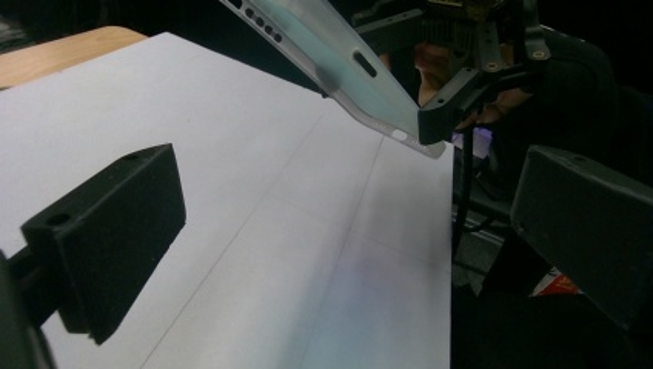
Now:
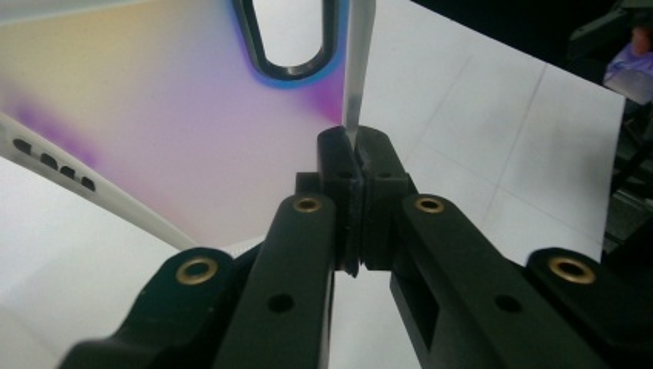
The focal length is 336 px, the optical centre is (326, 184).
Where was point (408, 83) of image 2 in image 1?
[259, 141]
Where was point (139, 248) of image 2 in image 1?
out of view
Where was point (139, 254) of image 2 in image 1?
out of view
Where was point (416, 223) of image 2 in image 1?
on the gripper
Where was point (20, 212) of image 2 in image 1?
out of view
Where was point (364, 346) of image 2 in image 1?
out of view
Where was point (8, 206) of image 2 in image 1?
out of view
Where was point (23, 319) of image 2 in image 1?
out of view
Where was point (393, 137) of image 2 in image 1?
[239, 192]
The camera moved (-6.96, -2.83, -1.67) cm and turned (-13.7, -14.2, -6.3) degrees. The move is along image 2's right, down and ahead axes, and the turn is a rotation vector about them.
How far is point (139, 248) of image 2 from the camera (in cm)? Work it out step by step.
Match in image 1: out of view, so can't triangulate
Estimated depth ≈ 25.8 cm
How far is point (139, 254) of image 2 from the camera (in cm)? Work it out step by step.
Match in image 1: out of view, so can't triangulate
Estimated depth ≈ 25.5 cm
